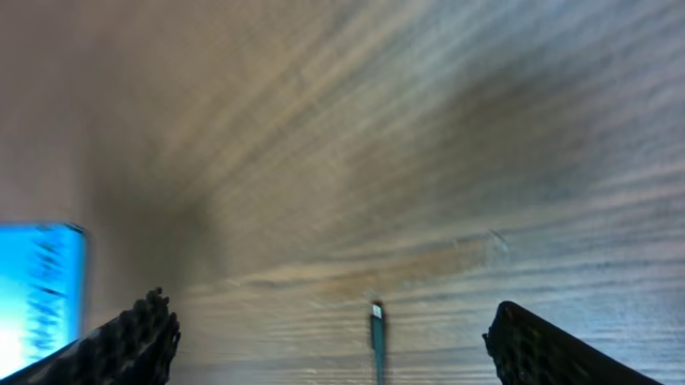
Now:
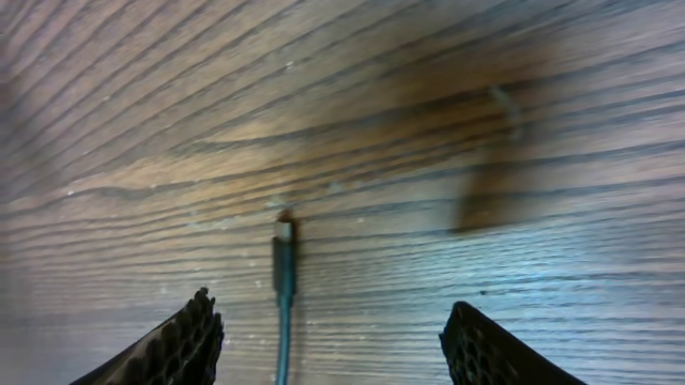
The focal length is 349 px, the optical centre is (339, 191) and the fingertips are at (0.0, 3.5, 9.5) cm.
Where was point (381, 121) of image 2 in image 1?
[430, 248]
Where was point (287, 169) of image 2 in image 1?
[376, 273]
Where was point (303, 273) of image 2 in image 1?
[388, 337]
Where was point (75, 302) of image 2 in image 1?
[226, 355]
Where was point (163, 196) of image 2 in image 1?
[297, 287]
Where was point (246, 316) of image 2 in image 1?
[349, 366]
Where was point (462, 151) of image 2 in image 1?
[478, 265]
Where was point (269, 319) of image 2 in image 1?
[365, 368]
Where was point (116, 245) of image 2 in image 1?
[261, 317]
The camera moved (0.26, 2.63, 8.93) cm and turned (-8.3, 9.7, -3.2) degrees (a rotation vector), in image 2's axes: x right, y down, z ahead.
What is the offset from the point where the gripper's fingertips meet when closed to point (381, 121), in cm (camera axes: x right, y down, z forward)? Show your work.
In image 1: (430, 248)
Lens distortion: small
With the camera's turn undone = (430, 248) rotated by (8.3, -9.7, 3.2) degrees = (366, 199)
Disparity in y = 199 - 121 = 78 px
Pixels from centre = 199 - 191 = 8 px
Depth = (focal length × move down - pixels from centre × move ahead) / disparity = (349 × 2.63 - 8 × 8.93) / 78 = (917.87 - 71.44) / 78 = 846.43 / 78 = 10.9 cm
Right of the camera = (x - centre x) × depth / focal length = (381 - 339) × 10.9 / 349 = 1.3 cm
Down from the camera = (y - centre y) × depth / focal length = (121 - 191) × 10.9 / 349 = -2.2 cm
From the fingertips = (right, down, depth) - fingertips = (1.3, -2.2, 10.9) - (0.0, 3.5, 9.5) = (1.3, -5.7, 1.4) cm
If I closed now, would that point be between the fingertips? no
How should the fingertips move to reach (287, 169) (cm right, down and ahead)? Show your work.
In image 1: (376, 273)
Lens distortion: small
With the camera's turn undone = (376, 273) rotated by (8.3, -9.7, 3.2) degrees = (313, 221)
Disparity in y = 221 - 169 = 52 px
Pixels from centre = 221 - 191 = 30 px
Depth = (focal length × move down - pixels from centre × move ahead) / disparity = (349 × 2.63 - 30 × 8.93) / 52 = (917.87 - 267.9) / 52 = 649.97 / 52 = 12.5 cm
Right of the camera = (x - centre x) × depth / focal length = (287 - 339) × 12.5 / 349 = -1.9 cm
Down from the camera = (y - centre y) × depth / focal length = (169 - 191) × 12.5 / 349 = -0.8 cm
From the fingertips = (right, down, depth) - fingertips = (-1.9, -0.8, 12.5) - (0.0, 3.5, 9.5) = (-1.9, -4.3, 3.0) cm
If I closed now, would that point be between the fingertips? no
